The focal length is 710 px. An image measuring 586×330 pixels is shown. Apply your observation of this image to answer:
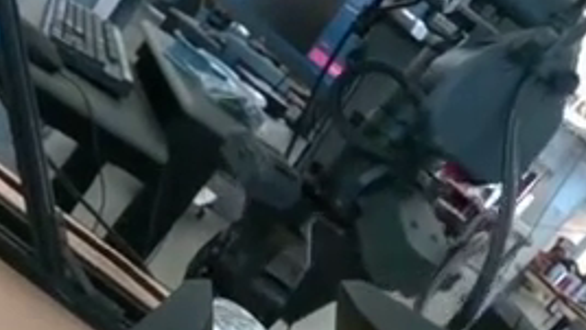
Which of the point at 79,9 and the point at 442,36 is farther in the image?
the point at 79,9

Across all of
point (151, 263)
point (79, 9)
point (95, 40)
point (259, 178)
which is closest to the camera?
point (259, 178)

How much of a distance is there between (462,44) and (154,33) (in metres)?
1.088

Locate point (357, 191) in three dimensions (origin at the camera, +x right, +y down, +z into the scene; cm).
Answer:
(3.9, 1.7, 45.9)

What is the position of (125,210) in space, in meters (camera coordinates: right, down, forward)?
(-0.261, 0.072, 1.083)

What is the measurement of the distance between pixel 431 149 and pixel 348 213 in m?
0.083

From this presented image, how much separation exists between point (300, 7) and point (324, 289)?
0.836 m

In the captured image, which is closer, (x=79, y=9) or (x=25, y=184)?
(x=25, y=184)

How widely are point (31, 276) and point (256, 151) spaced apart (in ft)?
0.903

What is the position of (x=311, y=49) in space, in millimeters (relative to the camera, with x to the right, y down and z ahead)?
(26, -188, 1183)

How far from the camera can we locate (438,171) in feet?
1.397

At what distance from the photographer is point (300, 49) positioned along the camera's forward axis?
3.958ft

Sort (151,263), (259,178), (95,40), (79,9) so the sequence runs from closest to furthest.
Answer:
(259,178), (151,263), (95,40), (79,9)

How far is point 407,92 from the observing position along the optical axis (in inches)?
17.59

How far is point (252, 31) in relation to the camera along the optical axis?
1357mm

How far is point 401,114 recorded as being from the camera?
0.450 meters

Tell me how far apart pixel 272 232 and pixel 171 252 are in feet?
2.022

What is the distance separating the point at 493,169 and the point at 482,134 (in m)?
0.019

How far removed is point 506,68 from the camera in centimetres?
39.1

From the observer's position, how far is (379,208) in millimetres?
446

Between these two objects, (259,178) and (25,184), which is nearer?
(259,178)

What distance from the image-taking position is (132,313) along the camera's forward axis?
25.52 inches

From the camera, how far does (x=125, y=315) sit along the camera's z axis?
0.637 metres
